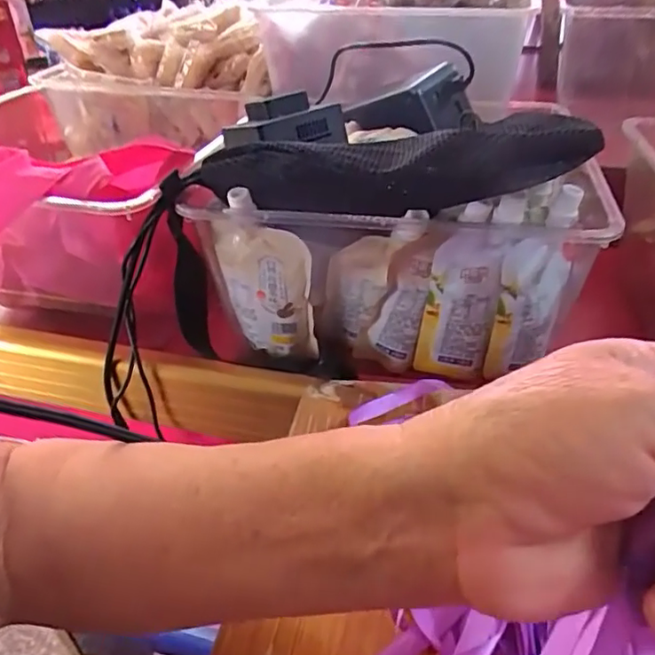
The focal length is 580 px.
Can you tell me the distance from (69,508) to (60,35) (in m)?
0.707

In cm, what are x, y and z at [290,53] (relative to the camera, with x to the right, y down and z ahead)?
(-4.1, -30.4, 64.5)

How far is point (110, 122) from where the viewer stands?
71.0cm

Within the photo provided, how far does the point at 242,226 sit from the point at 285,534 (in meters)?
0.263

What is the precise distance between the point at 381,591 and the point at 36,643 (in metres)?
1.053

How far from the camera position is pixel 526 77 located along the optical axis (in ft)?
3.613

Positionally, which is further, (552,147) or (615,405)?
(552,147)

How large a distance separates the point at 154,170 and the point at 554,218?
320mm

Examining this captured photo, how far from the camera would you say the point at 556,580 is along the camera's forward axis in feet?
0.507

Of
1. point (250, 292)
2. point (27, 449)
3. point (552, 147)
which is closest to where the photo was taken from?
point (27, 449)

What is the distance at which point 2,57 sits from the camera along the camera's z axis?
81.00 inches

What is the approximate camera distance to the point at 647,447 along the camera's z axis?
0.139m

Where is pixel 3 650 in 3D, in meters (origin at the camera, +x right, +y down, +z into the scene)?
(-0.546, 0.545, 0.981)

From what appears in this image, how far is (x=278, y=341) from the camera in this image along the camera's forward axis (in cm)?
46.2

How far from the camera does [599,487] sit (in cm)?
14.1

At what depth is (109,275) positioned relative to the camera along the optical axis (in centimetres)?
48.6

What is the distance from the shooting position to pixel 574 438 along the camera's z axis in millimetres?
142

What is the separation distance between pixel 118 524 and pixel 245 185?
23.6cm

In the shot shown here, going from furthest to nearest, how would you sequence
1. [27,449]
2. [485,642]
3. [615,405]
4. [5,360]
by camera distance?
[5,360] → [27,449] → [485,642] → [615,405]

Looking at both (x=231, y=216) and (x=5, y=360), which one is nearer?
(x=231, y=216)

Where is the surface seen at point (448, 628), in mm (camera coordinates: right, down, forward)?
(51, 127, 243)

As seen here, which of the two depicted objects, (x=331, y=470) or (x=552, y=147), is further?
(x=552, y=147)

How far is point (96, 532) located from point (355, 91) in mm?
587
